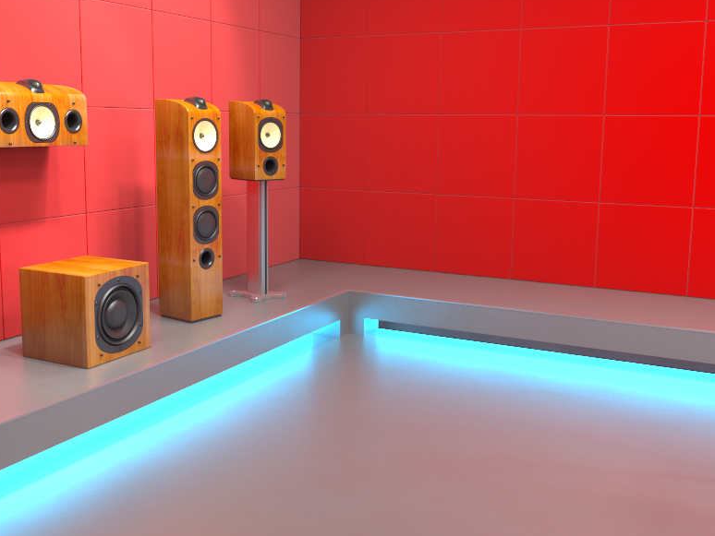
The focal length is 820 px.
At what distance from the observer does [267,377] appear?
152 inches

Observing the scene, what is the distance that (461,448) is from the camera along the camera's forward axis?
120 inches

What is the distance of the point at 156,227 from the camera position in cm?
431

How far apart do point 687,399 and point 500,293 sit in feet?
4.06

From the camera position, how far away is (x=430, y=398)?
3614 mm

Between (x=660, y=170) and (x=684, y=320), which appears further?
(x=660, y=170)

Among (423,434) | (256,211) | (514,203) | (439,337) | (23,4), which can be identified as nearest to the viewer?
(423,434)

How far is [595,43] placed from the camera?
15.1 ft

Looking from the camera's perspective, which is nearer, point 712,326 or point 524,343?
point 712,326

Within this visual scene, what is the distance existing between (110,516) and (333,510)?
678 millimetres

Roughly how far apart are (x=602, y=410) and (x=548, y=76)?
214 centimetres

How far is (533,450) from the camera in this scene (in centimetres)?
306

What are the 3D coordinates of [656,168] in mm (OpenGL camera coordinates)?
(1663, 556, -4578)

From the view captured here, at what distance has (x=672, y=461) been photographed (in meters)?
2.98

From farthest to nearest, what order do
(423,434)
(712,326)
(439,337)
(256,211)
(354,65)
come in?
(354,65) → (439,337) → (256,211) → (712,326) → (423,434)

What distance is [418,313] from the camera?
4.48 meters

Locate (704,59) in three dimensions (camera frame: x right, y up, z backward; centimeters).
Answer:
(186, 112, -438)

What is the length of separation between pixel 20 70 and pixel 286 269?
88.6 inches

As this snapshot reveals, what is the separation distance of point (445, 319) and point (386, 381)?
28.2 inches

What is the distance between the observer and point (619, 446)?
3.11 meters

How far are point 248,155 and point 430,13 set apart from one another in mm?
1631

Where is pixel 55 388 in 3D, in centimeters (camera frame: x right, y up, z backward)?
(-106, -43, -288)

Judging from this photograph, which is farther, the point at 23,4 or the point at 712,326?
the point at 712,326
